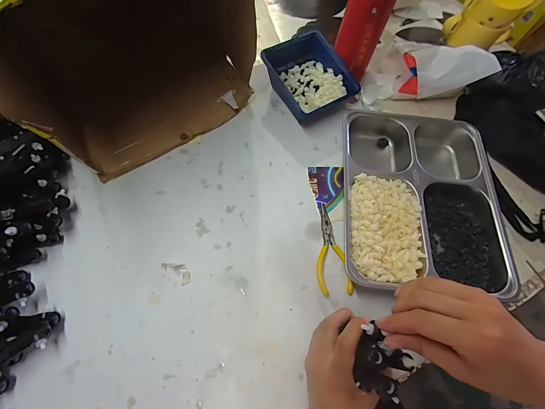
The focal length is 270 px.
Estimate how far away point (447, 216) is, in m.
0.379
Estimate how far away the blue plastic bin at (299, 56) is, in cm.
46.4
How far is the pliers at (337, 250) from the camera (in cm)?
37.9
